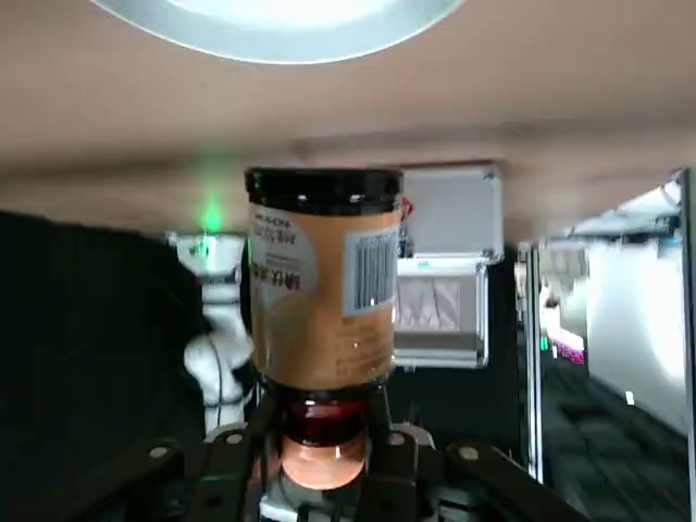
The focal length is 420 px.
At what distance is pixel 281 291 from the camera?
0.11 m

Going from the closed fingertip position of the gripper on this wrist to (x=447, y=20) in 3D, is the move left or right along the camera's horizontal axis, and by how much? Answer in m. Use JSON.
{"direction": "right", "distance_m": 0.064}

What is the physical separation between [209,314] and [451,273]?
0.79 meters

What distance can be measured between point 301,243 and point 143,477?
6.4 cm

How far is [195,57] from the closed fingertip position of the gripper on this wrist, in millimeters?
241

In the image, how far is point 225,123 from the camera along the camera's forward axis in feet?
1.27

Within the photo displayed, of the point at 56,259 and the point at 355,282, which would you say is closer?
the point at 355,282

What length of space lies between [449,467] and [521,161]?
48.7 cm

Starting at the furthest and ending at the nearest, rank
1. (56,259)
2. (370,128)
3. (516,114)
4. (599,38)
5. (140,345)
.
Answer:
(140,345)
(56,259)
(370,128)
(516,114)
(599,38)

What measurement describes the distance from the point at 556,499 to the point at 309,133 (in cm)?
38.5

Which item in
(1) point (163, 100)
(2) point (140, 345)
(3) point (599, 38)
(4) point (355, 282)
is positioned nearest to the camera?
(4) point (355, 282)

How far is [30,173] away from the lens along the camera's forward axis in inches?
21.55

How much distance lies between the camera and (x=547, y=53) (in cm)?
27.4

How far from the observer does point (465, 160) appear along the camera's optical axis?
513mm

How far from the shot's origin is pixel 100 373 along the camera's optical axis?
39.88 inches

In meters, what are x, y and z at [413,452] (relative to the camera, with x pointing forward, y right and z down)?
(0.102, 0.016, 0.045)

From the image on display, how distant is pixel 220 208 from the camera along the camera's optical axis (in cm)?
81.4

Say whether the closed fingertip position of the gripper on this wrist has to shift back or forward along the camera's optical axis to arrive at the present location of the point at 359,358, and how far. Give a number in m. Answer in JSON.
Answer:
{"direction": "back", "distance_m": 0.042}

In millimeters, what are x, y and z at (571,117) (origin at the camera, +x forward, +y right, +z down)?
(381, 201, -136)

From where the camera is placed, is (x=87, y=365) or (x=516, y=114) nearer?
(x=516, y=114)

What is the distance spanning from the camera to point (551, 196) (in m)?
0.72

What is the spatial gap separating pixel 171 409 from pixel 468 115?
1.17m

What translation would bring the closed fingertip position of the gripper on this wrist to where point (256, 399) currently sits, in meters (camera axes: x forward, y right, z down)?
(1.145, -0.281, 0.359)

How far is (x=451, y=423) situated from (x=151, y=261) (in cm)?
126.2

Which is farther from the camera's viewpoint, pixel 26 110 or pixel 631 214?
pixel 631 214

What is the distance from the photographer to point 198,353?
1.17 metres

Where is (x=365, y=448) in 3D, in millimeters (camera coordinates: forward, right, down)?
(120, 5, 52)
